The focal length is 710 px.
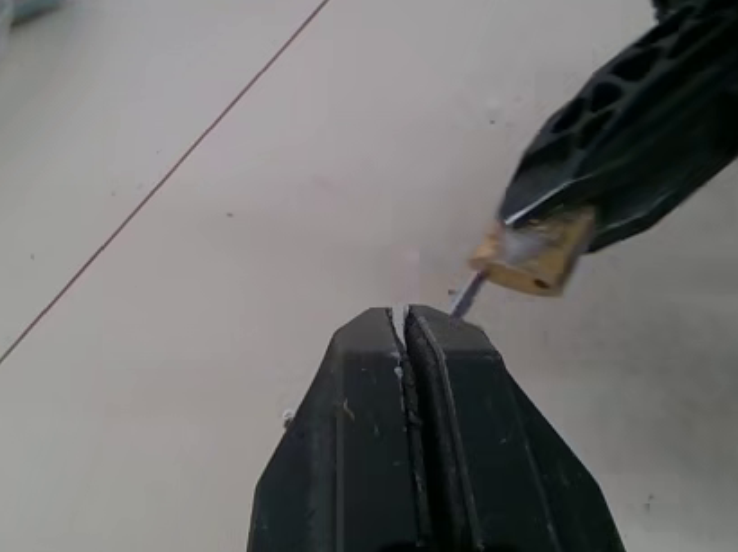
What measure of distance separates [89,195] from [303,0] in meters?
0.154

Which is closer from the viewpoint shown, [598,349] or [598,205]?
[598,205]

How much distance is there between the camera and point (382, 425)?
0.069 meters

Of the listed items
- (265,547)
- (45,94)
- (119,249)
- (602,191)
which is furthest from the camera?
(45,94)

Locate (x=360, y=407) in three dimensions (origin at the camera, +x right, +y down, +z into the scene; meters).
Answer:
(-0.001, 0.013, 0.071)

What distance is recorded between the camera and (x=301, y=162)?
263mm

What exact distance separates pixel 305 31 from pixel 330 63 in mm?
31

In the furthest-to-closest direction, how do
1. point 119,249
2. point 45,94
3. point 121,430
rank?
point 45,94, point 119,249, point 121,430

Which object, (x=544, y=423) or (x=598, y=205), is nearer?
(x=544, y=423)

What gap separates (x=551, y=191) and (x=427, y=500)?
10.1 cm

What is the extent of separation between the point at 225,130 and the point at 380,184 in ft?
0.230

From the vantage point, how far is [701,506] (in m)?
0.175

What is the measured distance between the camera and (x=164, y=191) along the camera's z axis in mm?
256

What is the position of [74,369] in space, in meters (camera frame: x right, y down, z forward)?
(-0.087, 0.028, 0.206)

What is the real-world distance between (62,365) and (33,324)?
0.022 meters

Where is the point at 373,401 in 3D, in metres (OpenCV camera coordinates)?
(0.000, 0.013, 0.072)

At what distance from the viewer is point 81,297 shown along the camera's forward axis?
0.736ft

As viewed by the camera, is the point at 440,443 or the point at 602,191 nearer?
the point at 440,443

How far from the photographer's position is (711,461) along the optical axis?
0.182 metres

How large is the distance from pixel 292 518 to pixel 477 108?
9.44 inches

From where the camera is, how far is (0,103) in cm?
29.6

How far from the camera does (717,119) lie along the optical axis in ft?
0.514

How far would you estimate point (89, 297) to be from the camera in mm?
224
